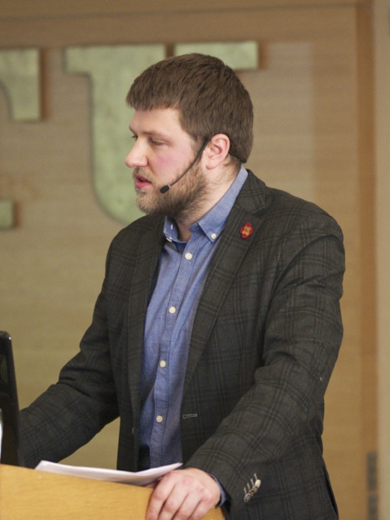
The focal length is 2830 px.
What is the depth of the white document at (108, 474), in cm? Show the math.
Edges: (35, 467), (176, 469)
Real size ~ 19.2 cm
Size in pixels = sqrt((176 - 35)**2 + (469 - 467)**2) = 141 px
Depth = focal length * real size / size in pixels = 2830 * 19.2 / 141 = 385.4 cm
